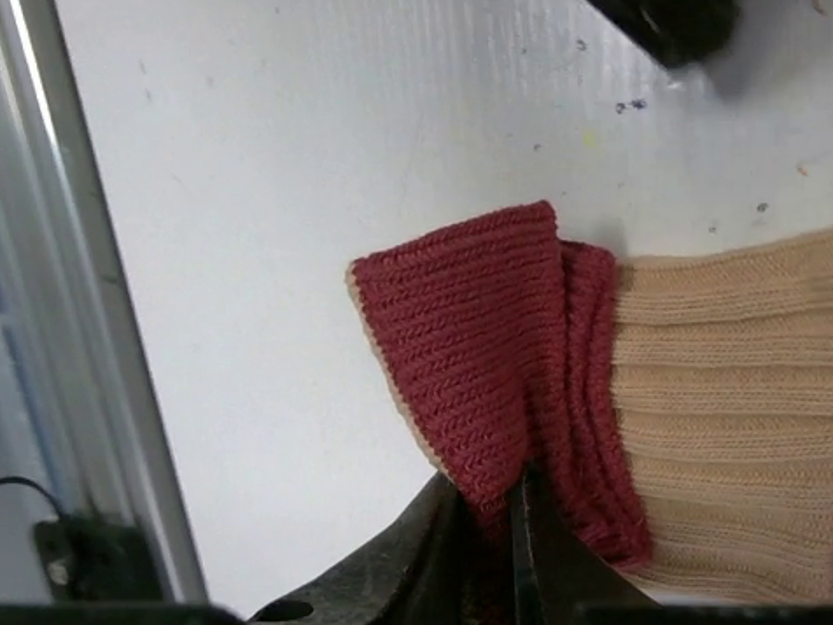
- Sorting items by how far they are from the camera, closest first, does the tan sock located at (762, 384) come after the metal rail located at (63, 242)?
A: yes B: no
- B
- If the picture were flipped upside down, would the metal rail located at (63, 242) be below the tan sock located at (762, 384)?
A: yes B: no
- A
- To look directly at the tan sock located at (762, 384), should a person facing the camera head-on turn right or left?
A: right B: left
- B
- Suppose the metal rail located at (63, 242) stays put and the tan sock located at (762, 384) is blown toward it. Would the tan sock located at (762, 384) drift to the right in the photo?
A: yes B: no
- B
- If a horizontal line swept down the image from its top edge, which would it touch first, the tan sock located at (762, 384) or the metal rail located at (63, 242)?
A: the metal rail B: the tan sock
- A
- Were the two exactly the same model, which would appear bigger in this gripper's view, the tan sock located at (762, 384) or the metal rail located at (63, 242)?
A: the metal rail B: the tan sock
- B
